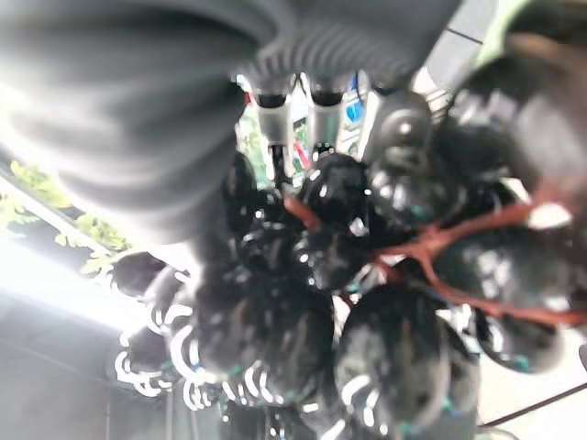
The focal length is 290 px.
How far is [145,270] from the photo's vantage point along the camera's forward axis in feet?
0.35

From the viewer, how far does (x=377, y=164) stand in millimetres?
81

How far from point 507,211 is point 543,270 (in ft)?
0.05

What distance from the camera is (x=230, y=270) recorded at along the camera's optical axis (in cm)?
8.4

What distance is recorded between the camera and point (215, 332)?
7.5cm

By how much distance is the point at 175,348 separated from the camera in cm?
7.9

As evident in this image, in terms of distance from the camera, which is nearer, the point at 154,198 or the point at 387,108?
the point at 154,198

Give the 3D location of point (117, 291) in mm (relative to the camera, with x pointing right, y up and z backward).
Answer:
(-61, -21, -107)

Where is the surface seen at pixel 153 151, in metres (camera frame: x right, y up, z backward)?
(-0.023, 0.015, -0.051)

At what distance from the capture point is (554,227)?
0.06 meters

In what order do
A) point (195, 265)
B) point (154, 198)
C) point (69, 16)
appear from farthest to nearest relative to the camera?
point (195, 265) > point (154, 198) > point (69, 16)

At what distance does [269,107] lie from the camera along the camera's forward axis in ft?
0.40

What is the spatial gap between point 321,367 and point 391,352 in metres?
0.02

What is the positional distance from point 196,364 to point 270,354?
0.063ft

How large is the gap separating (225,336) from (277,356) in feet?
0.05

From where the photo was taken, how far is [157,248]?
0.08 meters

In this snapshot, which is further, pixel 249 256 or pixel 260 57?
pixel 249 256

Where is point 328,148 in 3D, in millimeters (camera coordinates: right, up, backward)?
(24, 43, -145)

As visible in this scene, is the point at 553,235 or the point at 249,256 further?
the point at 249,256

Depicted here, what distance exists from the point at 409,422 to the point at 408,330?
20 millimetres

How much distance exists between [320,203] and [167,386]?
0.09m

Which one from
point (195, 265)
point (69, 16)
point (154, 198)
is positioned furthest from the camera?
point (195, 265)

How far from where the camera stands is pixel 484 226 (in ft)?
0.23
